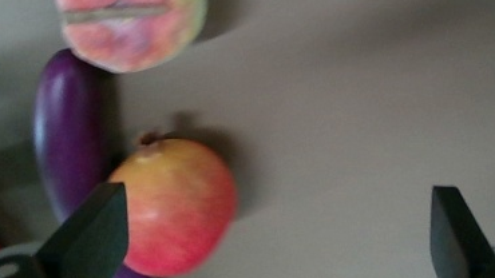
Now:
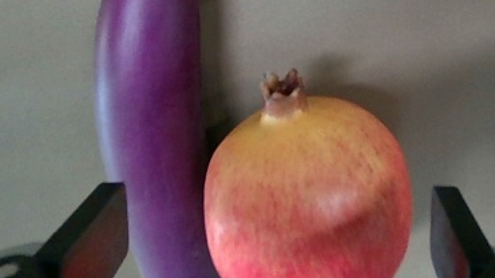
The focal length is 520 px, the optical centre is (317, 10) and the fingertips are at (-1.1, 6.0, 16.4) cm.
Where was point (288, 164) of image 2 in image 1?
[146, 187]
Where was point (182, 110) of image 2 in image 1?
[92, 152]
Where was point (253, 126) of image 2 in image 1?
[131, 162]
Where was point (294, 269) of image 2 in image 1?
[151, 243]
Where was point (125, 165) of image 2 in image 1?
[57, 187]
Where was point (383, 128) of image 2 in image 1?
[213, 158]
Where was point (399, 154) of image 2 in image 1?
[220, 174]
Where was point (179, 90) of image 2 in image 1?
[89, 141]
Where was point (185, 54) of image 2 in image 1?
[90, 119]
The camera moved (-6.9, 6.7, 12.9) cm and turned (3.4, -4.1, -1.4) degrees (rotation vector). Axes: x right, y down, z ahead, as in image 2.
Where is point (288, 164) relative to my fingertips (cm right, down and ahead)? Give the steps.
Same point in image 1: (146, 187)
Lens distortion: small
Corrected for the turn = (146, 187) rotated by (-3.4, 4.1, 1.4) degrees = (179, 214)
Shift in x = 179 - 288 = -109 px
Pixels from centre = 179 - 317 = -138 px
Depth = (focal length * move right - pixels from centre * move ahead) / shift = (520 * (-6.9) - (-138) * 12.9) / (-109) = (-3588 - (-1780.2)) / (-109) = -1807.8 / (-109) = 16.6 cm
Right of the camera = (x - centre x) * depth / focal length = (288 - 317) * 16.6 / 520 = -0.9 cm
Down from the camera = (y - centre y) * depth / focal length = (164 - 10) * 16.6 / 520 = 4.9 cm
From the fingertips = (right, down, depth) - fingertips = (-0.9, 4.9, 16.6) - (-1.1, 6.0, 16.4) = (0.2, -1.1, 0.2) cm
Between the fingers? yes
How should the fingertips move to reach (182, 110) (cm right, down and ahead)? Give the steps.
Same point in image 1: (92, 152)
Lens distortion: small
Corrected for the turn = (92, 152) rotated by (-3.4, 4.1, 1.4) degrees = (128, 176)
Shift in y = 176 - 110 = 66 px
Pixels from centre = 176 - 10 = 166 px
Depth = (focal length * move down - pixels from centre * move ahead) / shift = (520 * 6.7 - 166 * 12.9) / 66 = (3484 - 2141.4) / 66 = 1342.6 / 66 = 20.3 cm
Right of the camera = (x - centre x) * depth / focal length = (182 - 317) * 20.3 / 520 = -5.3 cm
Down from the camera = (y - centre y) * depth / focal length = (110 - 10) * 20.3 / 520 = 3.9 cm
From the fingertips = (right, down, depth) - fingertips = (-5.3, 3.9, 20.3) - (-1.1, 6.0, 16.4) = (-4.2, -2.1, 3.9) cm
Between the fingers? no
